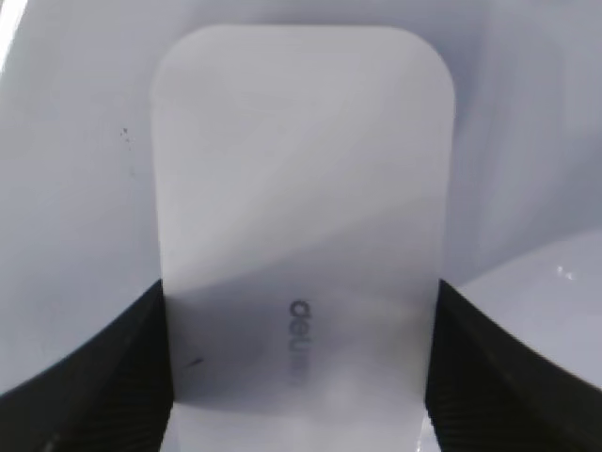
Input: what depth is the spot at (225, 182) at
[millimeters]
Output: Close to 91 mm.
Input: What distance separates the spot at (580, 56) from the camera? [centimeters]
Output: Around 10.9 cm.
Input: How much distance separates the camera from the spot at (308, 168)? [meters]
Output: That's 0.090 m.
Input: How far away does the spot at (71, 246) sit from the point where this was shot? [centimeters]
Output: It's roughly 13.2 cm from the lens.
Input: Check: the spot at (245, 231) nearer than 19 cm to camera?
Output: Yes.
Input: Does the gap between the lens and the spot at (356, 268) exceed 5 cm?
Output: Yes.
